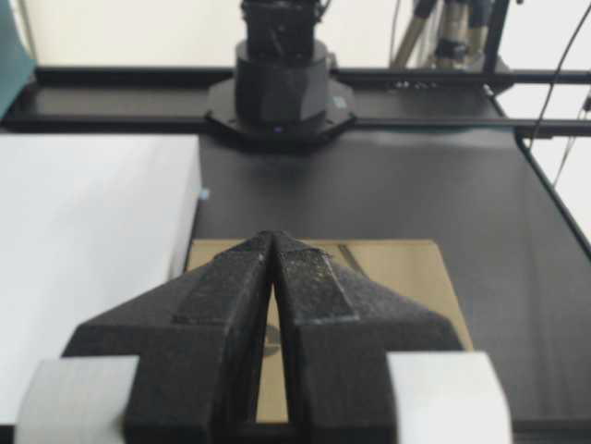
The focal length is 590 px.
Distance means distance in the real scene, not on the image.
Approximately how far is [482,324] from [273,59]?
0.373 metres

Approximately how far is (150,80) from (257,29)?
0.287 metres

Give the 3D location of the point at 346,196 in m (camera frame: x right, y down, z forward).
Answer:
(0.069, -0.024, 0.654)

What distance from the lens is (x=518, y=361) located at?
45.0 centimetres

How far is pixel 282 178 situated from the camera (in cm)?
67.8

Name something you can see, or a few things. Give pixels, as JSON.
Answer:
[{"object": "box", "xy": [406, 278]}, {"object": "stand", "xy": [93, 251]}]

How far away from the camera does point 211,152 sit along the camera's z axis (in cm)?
73.1

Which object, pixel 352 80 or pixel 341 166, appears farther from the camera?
pixel 352 80

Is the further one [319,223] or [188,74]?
[188,74]

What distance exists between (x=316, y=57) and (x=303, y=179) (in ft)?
0.473

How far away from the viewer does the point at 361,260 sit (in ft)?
1.783

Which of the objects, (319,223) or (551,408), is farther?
(319,223)

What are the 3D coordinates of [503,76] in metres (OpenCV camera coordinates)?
(0.345, -0.223, 0.923)

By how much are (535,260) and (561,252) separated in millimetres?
34

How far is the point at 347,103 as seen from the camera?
30.89 inches

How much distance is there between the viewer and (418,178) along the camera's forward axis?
68.7cm

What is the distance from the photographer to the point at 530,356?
45.4 cm

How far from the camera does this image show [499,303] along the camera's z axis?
51.4cm
